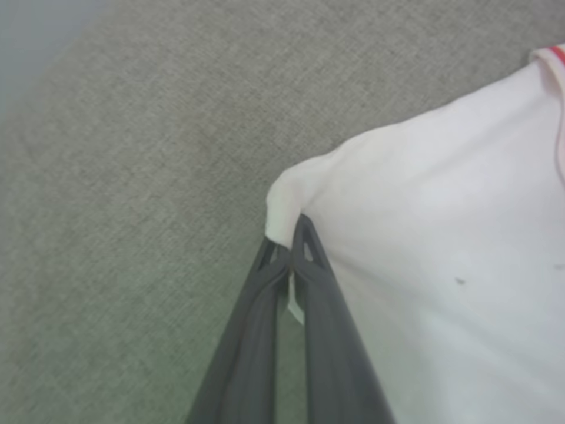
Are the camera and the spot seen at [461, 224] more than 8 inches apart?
No.

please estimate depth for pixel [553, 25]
3.8 inches.

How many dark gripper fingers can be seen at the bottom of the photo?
There are two dark gripper fingers.

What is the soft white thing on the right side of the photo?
A piece of white fabric

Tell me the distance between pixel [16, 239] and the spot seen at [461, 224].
6.5 inches.

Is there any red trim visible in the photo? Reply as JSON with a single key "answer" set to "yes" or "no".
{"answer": "yes"}

